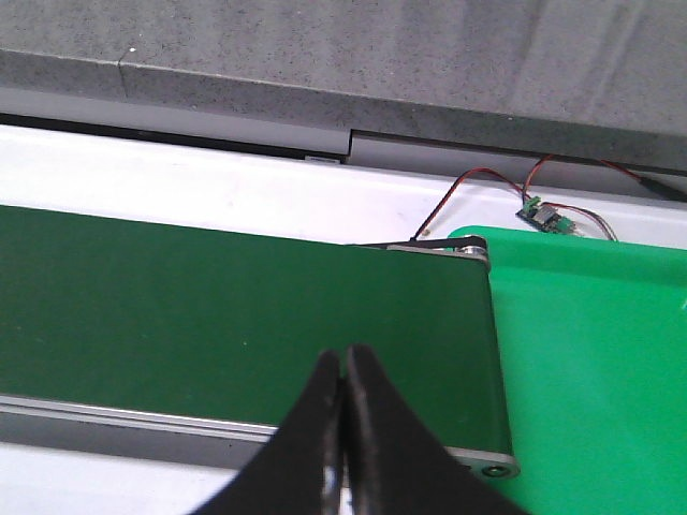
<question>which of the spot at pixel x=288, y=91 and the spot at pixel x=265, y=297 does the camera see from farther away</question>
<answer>Ranking the spot at pixel x=288, y=91 and the spot at pixel x=265, y=297 by depth, the farther comes out as the spot at pixel x=288, y=91.</answer>
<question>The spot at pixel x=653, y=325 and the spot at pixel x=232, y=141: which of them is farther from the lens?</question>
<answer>In terms of distance to the camera, between the spot at pixel x=653, y=325 and the spot at pixel x=232, y=141 the larger belongs to the spot at pixel x=232, y=141.</answer>
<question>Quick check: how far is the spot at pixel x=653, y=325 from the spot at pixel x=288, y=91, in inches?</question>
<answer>Measured in 3D, the distance from the spot at pixel x=653, y=325 to the spot at pixel x=288, y=91 is 15.1 inches.</answer>
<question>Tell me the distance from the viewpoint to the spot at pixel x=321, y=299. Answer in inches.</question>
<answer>The spot at pixel x=321, y=299 appears at a camera distance of 14.3 inches.</answer>
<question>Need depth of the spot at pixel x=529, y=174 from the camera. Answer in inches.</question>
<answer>The spot at pixel x=529, y=174 is at a depth of 21.7 inches.</answer>
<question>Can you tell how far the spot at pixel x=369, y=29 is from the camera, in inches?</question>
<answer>In this image, the depth of the spot at pixel x=369, y=29 is roughly 23.6 inches.</answer>
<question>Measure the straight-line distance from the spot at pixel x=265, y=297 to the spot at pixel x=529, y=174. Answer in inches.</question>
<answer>Taking depth into account, the spot at pixel x=265, y=297 and the spot at pixel x=529, y=174 are 13.0 inches apart.</answer>
